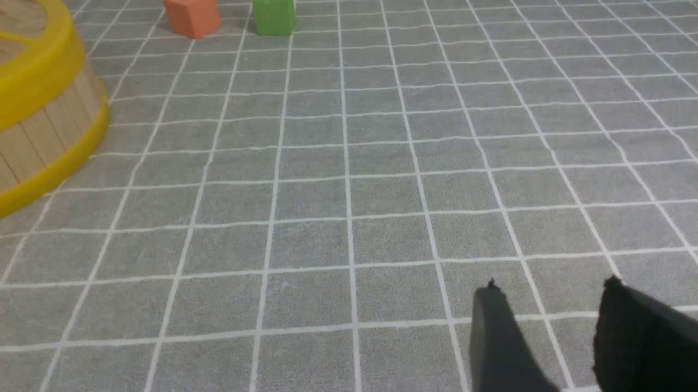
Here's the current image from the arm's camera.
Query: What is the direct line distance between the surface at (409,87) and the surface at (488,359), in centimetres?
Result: Close to 37.4cm.
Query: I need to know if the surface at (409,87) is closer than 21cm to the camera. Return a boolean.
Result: False
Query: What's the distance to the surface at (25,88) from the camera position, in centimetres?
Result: Depth: 30.5cm.
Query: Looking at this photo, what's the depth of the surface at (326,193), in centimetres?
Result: Maybe 33.6cm.
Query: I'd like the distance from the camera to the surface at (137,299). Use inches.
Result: It's about 10.8in away.
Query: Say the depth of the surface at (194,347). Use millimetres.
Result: Estimated at 252mm.
